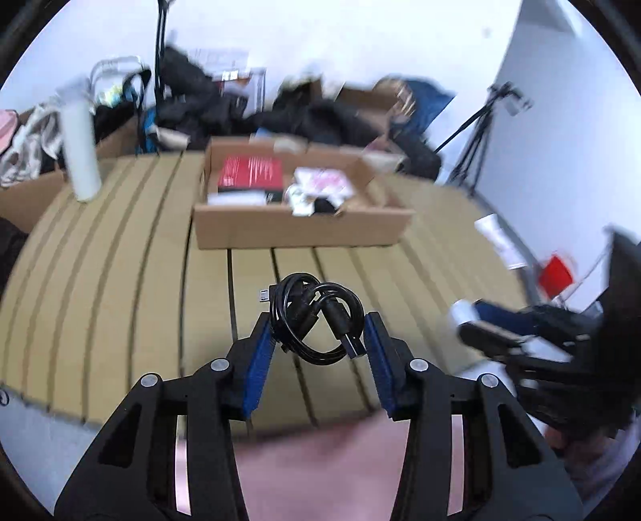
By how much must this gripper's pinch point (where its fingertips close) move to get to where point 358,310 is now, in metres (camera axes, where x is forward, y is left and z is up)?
(-0.012, -0.020, 0.007)

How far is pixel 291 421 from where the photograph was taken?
0.629 ft

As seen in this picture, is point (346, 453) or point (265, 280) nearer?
point (346, 453)

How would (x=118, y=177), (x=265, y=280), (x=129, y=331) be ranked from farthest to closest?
(x=118, y=177), (x=265, y=280), (x=129, y=331)

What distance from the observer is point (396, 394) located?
2.61 inches

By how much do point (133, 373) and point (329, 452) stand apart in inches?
8.04

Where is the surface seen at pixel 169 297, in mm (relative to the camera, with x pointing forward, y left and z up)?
(243, 170, -49)

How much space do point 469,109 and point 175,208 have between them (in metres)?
1.53

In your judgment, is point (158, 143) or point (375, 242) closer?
point (375, 242)

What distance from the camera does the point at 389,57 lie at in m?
0.81

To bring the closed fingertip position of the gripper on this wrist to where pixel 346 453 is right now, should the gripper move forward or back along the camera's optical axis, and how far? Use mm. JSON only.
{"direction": "forward", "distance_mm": 44}

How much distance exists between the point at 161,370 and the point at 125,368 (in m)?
0.04

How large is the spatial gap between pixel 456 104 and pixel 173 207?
1.43 metres

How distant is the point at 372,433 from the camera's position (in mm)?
193

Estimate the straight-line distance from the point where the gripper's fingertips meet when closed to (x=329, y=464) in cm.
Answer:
16.1

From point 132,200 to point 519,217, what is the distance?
106.54 inches

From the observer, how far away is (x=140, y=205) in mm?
327

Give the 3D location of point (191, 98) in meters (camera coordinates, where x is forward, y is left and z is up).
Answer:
(0.545, 0.369, 0.458)

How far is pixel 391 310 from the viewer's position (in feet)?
1.03

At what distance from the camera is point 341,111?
538mm

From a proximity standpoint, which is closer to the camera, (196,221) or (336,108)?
(196,221)

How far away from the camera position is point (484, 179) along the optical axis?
210.3cm

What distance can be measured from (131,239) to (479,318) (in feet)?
1.38

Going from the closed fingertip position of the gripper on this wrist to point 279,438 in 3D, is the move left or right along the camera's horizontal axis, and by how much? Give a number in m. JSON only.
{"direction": "left", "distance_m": 0.034}

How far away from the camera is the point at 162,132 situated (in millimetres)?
505

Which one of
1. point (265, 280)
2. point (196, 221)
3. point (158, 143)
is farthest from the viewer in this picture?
point (158, 143)

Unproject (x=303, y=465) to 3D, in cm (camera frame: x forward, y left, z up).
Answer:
(16.0, 1.3, -18.8)
